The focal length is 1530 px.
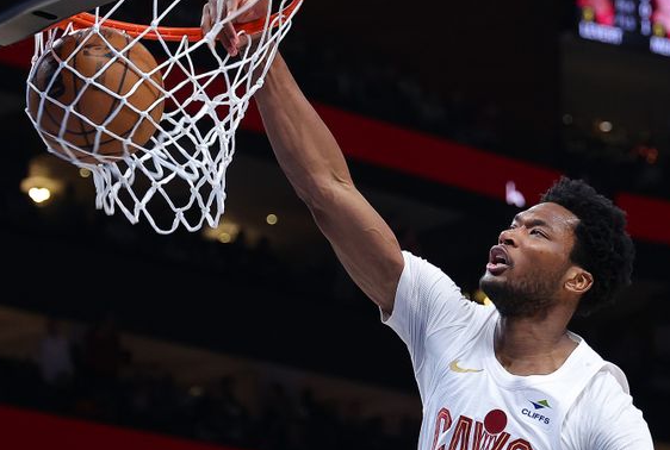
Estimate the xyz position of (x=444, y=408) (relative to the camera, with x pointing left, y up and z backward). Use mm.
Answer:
(-255, -430, -3574)

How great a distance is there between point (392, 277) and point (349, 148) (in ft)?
39.7

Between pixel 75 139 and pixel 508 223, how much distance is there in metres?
13.9

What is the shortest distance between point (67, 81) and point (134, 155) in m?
0.25

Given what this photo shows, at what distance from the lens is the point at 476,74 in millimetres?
19491

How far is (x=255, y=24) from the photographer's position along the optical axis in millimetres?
3779

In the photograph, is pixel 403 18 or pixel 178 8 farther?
pixel 403 18

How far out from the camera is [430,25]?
62.8ft

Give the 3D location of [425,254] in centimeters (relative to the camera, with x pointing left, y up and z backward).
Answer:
(-106, -35, -1811)

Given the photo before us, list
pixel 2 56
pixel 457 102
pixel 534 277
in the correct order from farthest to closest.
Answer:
pixel 457 102
pixel 2 56
pixel 534 277

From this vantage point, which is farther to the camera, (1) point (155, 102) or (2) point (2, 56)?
(2) point (2, 56)

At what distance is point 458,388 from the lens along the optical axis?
3582mm

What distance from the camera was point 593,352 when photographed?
3.75 m

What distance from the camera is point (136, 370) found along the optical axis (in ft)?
52.6

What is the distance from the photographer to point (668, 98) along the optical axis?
21.6 metres

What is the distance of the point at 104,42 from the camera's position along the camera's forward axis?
3783mm

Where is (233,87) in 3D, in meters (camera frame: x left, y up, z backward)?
(0.25, 0.34, -3.74)

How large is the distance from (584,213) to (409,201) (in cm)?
1440

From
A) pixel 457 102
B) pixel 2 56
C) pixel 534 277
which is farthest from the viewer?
pixel 457 102

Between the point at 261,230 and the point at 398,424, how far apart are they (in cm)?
303

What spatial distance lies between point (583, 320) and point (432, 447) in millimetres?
14800

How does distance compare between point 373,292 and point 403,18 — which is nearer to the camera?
point 373,292

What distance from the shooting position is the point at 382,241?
367 centimetres
